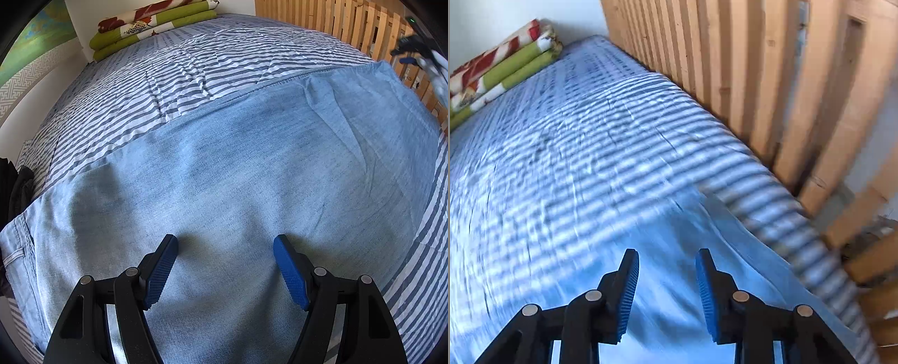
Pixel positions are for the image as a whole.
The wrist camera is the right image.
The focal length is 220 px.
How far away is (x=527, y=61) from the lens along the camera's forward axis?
726 millimetres

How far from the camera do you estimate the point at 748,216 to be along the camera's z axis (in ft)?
0.691

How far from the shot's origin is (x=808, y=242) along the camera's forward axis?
0.613 feet

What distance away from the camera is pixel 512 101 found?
21.94 inches

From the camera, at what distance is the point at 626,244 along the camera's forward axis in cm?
19.5

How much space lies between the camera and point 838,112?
153 millimetres

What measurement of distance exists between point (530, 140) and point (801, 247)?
46.3cm

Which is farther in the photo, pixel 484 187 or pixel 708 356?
pixel 484 187

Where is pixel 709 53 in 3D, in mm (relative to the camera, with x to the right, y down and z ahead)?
(55, -196, 281)

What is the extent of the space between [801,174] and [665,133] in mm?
192

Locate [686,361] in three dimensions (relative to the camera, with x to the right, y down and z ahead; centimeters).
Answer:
(1.1, 14.1, 12.6)

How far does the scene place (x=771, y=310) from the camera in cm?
6.3

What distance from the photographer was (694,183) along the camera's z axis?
23.9 cm

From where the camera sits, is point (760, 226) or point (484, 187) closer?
point (760, 226)

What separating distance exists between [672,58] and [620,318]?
42.9cm

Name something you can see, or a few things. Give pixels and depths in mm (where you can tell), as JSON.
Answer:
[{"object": "railing", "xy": [735, 62], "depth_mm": 247}, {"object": "pants", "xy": [679, 323], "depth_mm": 146}, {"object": "blanket", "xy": [490, 73]}]

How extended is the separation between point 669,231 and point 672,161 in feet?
0.320
